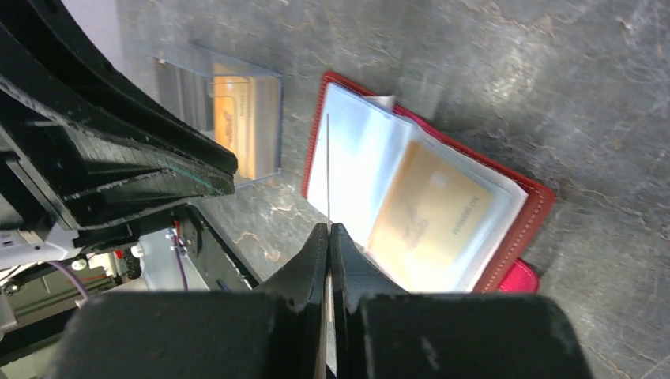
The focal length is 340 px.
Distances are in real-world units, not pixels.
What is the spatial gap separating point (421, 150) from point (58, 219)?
0.627 feet

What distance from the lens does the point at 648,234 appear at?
129mm

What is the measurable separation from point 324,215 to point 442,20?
162 mm

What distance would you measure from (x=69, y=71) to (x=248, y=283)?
12.81 inches

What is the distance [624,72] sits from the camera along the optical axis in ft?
0.401

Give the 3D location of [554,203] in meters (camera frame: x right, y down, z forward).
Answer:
(0.097, 0.005, 0.149)

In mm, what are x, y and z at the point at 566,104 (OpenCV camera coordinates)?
(95, -35, 137)

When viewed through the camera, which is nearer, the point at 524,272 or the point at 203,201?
the point at 524,272

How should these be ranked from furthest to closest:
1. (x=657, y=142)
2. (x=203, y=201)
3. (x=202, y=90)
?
1. (x=203, y=201)
2. (x=202, y=90)
3. (x=657, y=142)

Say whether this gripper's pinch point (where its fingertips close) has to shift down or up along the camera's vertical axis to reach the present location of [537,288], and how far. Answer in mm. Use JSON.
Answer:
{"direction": "down", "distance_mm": 29}

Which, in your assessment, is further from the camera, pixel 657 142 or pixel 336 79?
pixel 336 79

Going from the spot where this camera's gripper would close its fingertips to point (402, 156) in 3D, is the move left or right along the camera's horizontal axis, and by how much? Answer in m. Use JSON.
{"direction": "right", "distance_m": 0.040}

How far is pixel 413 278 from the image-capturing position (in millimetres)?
205

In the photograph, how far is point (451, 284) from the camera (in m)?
0.184

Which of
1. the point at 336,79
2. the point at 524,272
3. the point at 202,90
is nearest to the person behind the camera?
the point at 524,272

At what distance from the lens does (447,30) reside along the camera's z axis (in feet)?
0.543

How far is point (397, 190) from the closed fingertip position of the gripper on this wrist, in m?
0.066

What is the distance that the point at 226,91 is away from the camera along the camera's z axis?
285 millimetres

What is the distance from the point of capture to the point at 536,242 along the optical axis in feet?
0.522

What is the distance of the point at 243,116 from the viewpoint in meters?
0.273

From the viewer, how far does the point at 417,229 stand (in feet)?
0.639

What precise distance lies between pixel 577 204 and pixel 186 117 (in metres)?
0.357

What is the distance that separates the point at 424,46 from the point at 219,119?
0.201m

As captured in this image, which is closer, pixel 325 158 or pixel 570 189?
pixel 570 189

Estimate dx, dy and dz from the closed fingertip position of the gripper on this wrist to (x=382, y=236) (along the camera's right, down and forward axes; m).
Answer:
(0.032, 0.012, 0.069)

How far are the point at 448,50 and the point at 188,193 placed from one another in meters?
0.156

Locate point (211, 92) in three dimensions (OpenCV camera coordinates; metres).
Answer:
(-0.132, -0.106, 0.368)
